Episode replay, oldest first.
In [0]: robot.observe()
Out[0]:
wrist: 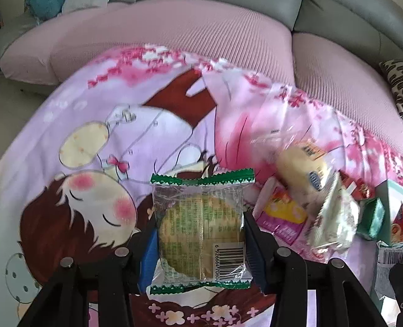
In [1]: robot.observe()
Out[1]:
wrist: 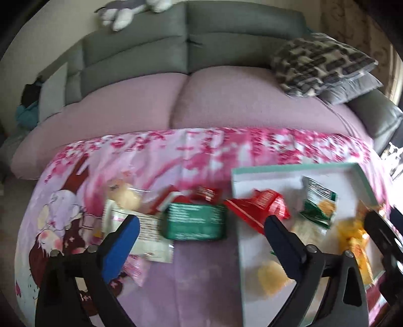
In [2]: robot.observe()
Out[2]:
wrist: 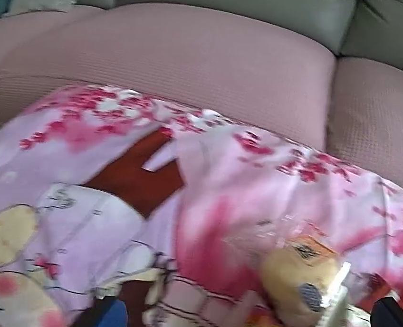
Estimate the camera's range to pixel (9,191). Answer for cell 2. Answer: 24.3 centimetres from the camera.
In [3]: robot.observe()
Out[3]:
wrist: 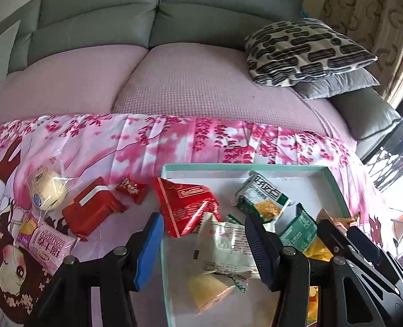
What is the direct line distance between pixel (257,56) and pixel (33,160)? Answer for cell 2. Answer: Roughly 44.7 centimetres.
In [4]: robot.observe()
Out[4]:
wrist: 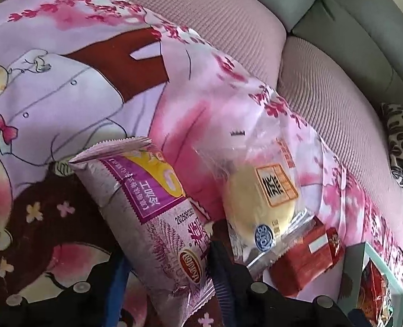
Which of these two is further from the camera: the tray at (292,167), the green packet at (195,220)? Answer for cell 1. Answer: The tray sits farther back.
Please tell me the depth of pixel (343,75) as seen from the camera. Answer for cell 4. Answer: That's 61.7 centimetres.
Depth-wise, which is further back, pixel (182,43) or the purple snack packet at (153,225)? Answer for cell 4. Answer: The farther one is pixel (182,43).
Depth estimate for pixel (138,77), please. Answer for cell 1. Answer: Pixel (138,77) sits about 69.6 centimetres away.
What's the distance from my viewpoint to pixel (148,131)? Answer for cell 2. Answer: Pixel (148,131) sits about 32.3 centimetres away.
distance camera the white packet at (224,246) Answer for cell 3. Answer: I'd say 15.9 centimetres.
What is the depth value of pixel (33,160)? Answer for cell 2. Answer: 27.8 centimetres or so.
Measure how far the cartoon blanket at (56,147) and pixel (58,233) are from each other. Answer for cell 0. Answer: Roughly 10.5 centimetres in a straight line.
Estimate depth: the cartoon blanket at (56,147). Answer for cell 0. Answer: Maybe 18.4 centimetres.
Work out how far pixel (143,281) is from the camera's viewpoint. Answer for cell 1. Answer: Depth: 15.3 centimetres.
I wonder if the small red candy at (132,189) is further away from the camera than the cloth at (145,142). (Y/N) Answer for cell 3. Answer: N
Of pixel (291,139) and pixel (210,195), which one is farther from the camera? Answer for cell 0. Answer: That would be pixel (291,139).
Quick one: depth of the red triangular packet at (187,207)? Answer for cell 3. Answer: Its depth is about 17.2 centimetres.
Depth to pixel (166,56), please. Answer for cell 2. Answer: That's 51.3 centimetres.
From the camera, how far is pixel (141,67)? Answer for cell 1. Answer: Estimated at 67.6 centimetres.
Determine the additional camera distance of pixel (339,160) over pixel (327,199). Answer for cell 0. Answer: Roughly 9.1 centimetres.
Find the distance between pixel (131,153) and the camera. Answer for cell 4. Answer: Somewhere near 10.8 centimetres.
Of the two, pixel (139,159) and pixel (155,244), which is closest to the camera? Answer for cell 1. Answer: Pixel (155,244) is closest.
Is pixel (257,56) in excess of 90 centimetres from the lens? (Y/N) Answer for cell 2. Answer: N
